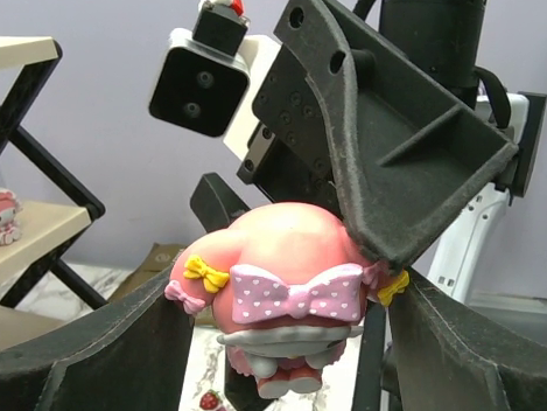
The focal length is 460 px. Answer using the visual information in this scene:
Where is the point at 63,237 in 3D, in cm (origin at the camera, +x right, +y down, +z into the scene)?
(-25.1, 3.9, 56.7)

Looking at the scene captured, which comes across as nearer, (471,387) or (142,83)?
(471,387)

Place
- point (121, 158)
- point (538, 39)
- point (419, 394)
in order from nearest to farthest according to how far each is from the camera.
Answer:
point (419, 394), point (538, 39), point (121, 158)

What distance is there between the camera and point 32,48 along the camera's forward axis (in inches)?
19.48

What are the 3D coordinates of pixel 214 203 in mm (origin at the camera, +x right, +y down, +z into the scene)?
(-27, -1, 216)

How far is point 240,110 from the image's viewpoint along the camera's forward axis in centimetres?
23.8

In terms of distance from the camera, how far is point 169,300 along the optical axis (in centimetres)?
12.0

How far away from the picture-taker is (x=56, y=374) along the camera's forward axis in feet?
0.230

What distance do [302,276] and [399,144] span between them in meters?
0.057

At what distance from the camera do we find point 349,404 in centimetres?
58.4

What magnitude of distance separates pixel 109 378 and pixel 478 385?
2.56 inches

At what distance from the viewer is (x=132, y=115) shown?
2.652 feet

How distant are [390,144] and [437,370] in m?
0.073

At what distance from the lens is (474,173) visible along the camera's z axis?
5.79 inches

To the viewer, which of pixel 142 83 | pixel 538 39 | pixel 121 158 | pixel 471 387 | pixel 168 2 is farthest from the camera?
pixel 121 158

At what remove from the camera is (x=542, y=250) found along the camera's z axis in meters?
0.722

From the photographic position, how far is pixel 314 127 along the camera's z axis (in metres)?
0.192

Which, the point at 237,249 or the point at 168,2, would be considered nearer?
the point at 237,249

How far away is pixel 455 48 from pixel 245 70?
10.7 centimetres

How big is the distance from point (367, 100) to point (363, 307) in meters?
0.076

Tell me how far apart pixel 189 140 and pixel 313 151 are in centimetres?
63.6

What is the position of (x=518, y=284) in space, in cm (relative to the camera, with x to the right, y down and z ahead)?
(42.6, 13.7, 75.7)

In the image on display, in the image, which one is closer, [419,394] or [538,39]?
[419,394]
